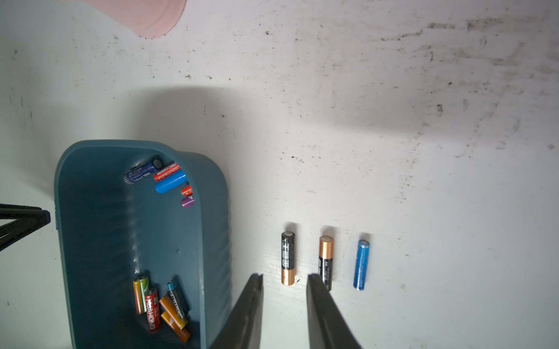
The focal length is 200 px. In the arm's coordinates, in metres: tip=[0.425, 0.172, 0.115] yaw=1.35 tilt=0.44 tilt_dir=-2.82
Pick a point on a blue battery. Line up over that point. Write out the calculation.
Blue battery: at (364, 245)
Going straight down, the gripper lands at: (305, 217)
Offset right in the image: about 0.054 m
Offset up in the image: about -0.018 m
Image right, in the arm's axes = (cos(yaw), sin(yaw)) = (cos(1.35), sin(1.35)) = (0.219, 0.976)
Image up, in the arm's axes = (-sin(yaw), cos(yaw)) = (-0.976, 0.219)
Move = offset right * image right + offset up * image up = 0.054 * (0.219, 0.976) + (-0.018) * (-0.976, 0.219) = (0.029, 0.049) m
Target = tip + move = (0.425, 0.172) + (0.029, 0.049) = (0.454, 0.221) m
Distance to move = sqrt(0.029^2 + 0.049^2) = 0.057 m
Lined up before the move (within 0.02 m)? 0.057 >= 0.02, so no
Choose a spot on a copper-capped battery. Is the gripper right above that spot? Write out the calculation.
Copper-capped battery: at (327, 240)
Going straight down, the gripper lands at: (305, 217)
Offset right in the image: about 0.021 m
Offset up in the image: about -0.017 m
Image right, in the arm's axes = (cos(yaw), sin(yaw)) = (cos(1.35), sin(1.35)) = (0.219, 0.976)
Image up, in the arm's axes = (-sin(yaw), cos(yaw)) = (-0.976, 0.219)
Move = offset right * image right + offset up * image up = 0.021 * (0.219, 0.976) + (-0.017) * (-0.976, 0.219) = (0.021, 0.017) m
Target = tip + move = (0.425, 0.172) + (0.021, 0.017) = (0.446, 0.189) m
Distance to move = sqrt(0.021^2 + 0.017^2) = 0.027 m
Lined up (within 0.02 m)? 0.027 >= 0.02, so no
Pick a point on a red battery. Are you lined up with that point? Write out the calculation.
Red battery: at (152, 299)
Going straight down, the gripper lands at: (305, 217)
Offset right in the image: about -0.188 m
Offset up in the image: about -0.111 m
Image right, in the arm's axes = (cos(yaw), sin(yaw)) = (cos(1.35), sin(1.35)) = (0.219, 0.976)
Image up, in the arm's axes = (-sin(yaw), cos(yaw)) = (-0.976, 0.219)
Move = offset right * image right + offset up * image up = -0.188 * (0.219, 0.976) + (-0.111) * (-0.976, 0.219) = (0.067, -0.208) m
Target = tip + move = (0.425, 0.172) + (0.067, -0.208) = (0.492, -0.036) m
Distance to move = sqrt(0.067^2 + (-0.208)^2) = 0.219 m
Lined up (within 0.02 m)? 0.219 >= 0.02, so no
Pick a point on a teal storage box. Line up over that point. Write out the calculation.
Teal storage box: at (129, 230)
Going straight down, the gripper lands at: (305, 217)
Offset right in the image: about -0.223 m
Offset up in the image: about -0.031 m
Image right, in the arm's axes = (cos(yaw), sin(yaw)) = (cos(1.35), sin(1.35)) = (0.219, 0.976)
Image up, in the arm's axes = (-sin(yaw), cos(yaw)) = (-0.976, 0.219)
Move = offset right * image right + offset up * image up = -0.223 * (0.219, 0.976) + (-0.031) * (-0.976, 0.219) = (-0.019, -0.224) m
Target = tip + move = (0.425, 0.172) + (-0.019, -0.224) = (0.406, -0.052) m
Distance to move = sqrt((-0.019)^2 + (-0.224)^2) = 0.225 m
Lined up before the move (within 0.02 m)? 0.225 >= 0.02, so no
